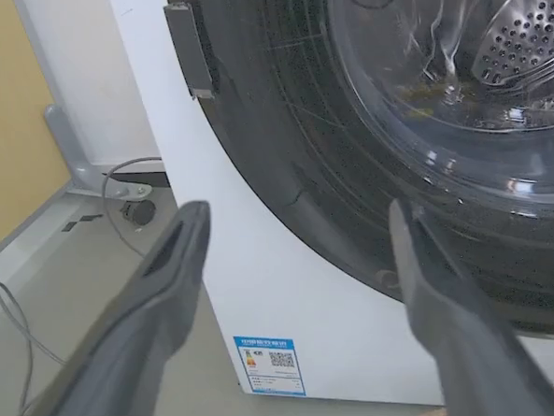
Operator: I want to know how far point (374, 335) is from the camera.
A. 99 cm B. 68 cm C. 46 cm
Robot: C. 46 cm
Operator: Tell me if point (501, 241) is farther away than point (42, 102).
A. Yes B. No
Robot: B. No
Operator: Of point (224, 237) and point (525, 274), which one is farther from the camera?
A. point (525, 274) B. point (224, 237)
Robot: B. point (224, 237)
Operator: Which is closest to the camera between point (21, 315) and point (248, 173)?
A. point (21, 315) B. point (248, 173)
Robot: B. point (248, 173)
